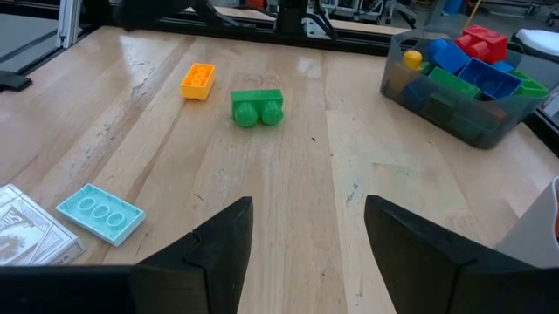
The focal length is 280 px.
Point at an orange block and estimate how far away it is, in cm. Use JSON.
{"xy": [196, 83], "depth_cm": 37.7}
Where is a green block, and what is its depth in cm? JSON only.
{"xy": [257, 103], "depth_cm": 34.1}
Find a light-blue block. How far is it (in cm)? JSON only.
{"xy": [93, 208], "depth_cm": 23.4}
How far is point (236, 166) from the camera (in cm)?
30.0
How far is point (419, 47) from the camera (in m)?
0.434
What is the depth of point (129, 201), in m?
0.256
